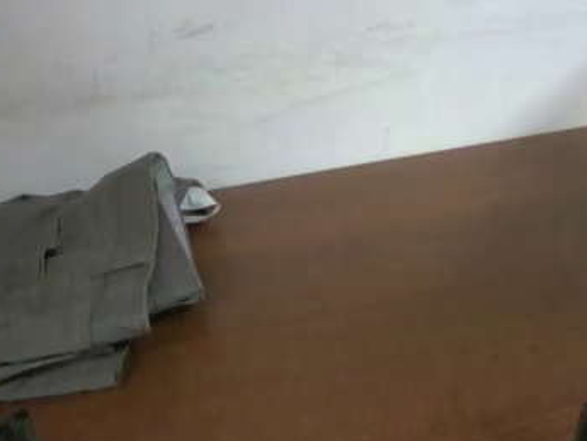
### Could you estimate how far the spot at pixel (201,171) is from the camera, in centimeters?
62.0 cm.

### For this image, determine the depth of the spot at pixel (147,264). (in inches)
16.0 in.

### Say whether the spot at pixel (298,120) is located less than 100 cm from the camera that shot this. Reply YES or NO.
YES.

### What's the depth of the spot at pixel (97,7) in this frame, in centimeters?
53.9 cm.

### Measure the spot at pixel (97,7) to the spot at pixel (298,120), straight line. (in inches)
8.8 in.

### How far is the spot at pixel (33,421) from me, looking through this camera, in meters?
0.350 m.

